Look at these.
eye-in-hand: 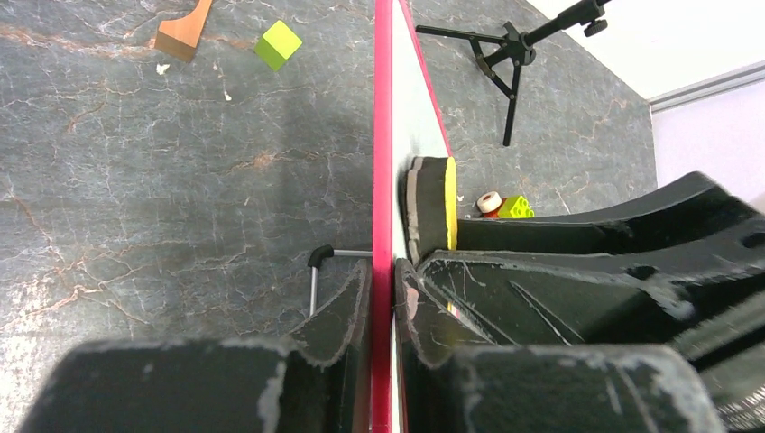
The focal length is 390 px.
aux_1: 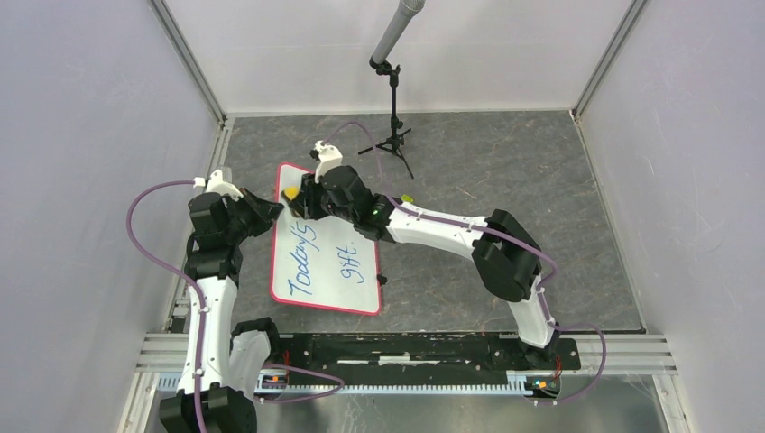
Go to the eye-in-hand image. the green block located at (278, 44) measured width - 3 centimetres
